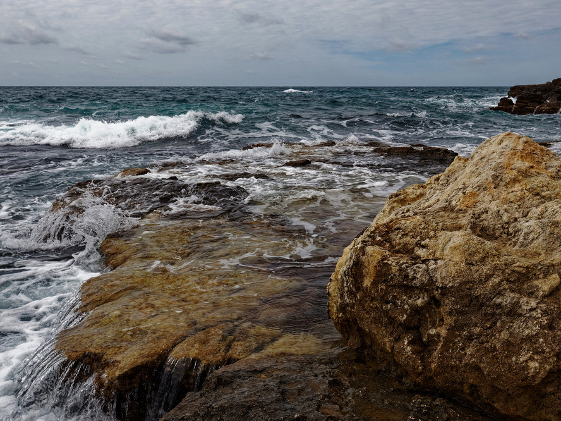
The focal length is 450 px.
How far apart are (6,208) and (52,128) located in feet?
45.2

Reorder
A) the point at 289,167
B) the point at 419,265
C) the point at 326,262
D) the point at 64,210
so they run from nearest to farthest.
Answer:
the point at 419,265, the point at 326,262, the point at 64,210, the point at 289,167

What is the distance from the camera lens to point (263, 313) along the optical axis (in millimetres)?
4014

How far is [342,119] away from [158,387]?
874 inches

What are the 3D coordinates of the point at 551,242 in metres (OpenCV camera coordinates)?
(1.61, 0.19, 2.60)

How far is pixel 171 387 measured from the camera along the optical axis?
3.26 metres

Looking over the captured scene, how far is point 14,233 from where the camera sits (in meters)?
7.30

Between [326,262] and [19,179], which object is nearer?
[326,262]

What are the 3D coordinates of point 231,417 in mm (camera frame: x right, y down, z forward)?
(-264, 1132, 2519)

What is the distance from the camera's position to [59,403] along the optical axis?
3496 millimetres

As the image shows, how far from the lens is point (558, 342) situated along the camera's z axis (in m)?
2.24

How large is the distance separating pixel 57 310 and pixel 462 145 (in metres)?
15.2

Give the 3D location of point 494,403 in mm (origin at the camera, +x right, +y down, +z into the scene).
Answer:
(1160, 1046, 2405)

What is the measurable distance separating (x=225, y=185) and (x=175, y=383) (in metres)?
5.93

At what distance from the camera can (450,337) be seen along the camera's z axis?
249 centimetres

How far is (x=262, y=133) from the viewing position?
19611 mm

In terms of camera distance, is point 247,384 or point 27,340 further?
point 27,340

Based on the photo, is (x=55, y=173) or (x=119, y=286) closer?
(x=119, y=286)

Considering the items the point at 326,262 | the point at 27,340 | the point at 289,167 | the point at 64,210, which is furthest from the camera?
the point at 289,167

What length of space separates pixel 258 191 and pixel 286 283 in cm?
439

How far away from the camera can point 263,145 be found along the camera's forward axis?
49.0 feet

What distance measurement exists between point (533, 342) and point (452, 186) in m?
1.47

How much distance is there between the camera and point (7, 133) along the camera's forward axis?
19563 mm
